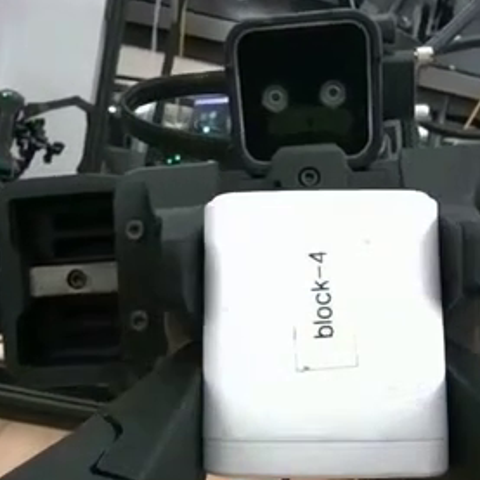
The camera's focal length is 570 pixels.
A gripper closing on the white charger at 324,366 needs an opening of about 3.8 centimetres.
